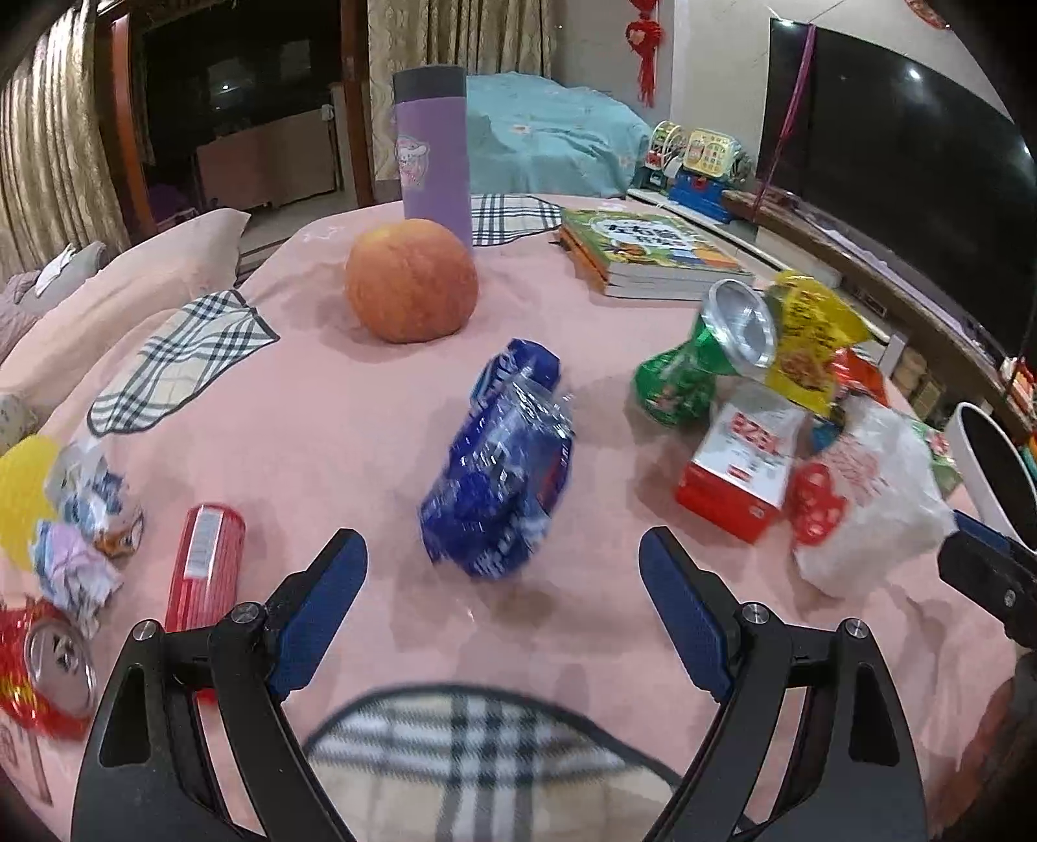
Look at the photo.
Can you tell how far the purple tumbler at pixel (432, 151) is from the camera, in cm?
27.2 cm
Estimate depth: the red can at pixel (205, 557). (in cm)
12.6 cm
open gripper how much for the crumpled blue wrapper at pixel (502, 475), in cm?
4.6 cm
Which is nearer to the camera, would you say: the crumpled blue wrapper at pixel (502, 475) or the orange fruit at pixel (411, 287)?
the crumpled blue wrapper
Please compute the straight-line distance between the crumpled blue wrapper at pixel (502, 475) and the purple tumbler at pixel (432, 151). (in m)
0.286 m
